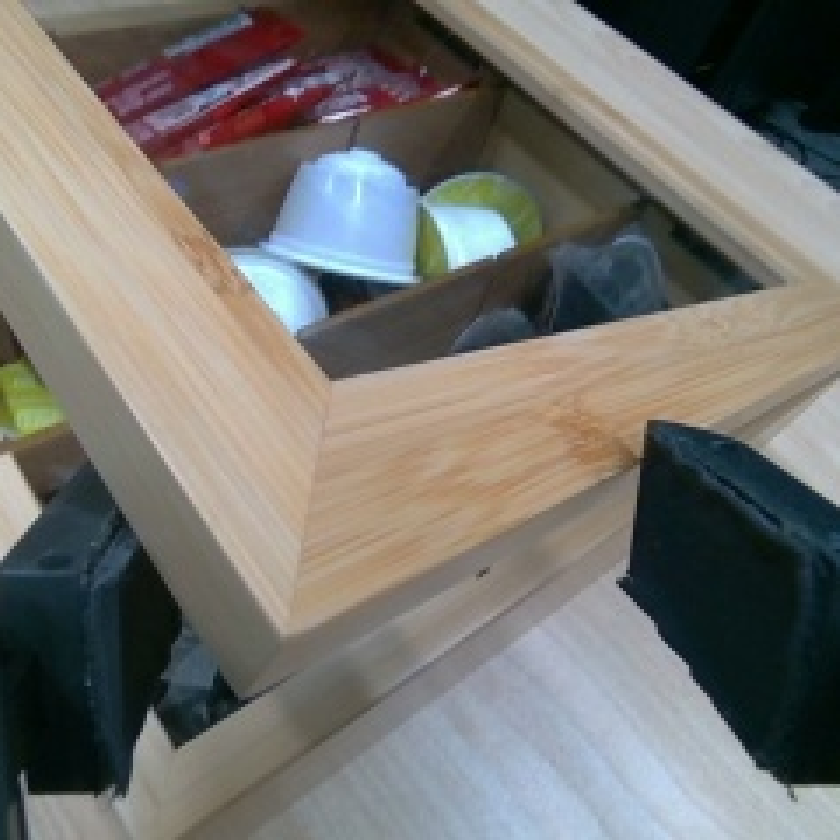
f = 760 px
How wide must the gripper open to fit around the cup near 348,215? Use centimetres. approximately 3.9 centimetres
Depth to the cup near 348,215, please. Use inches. approximately 8.7 inches
